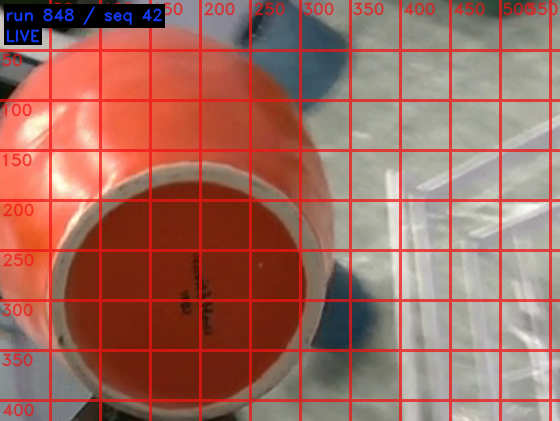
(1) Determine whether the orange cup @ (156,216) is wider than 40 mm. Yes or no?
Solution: Yes.
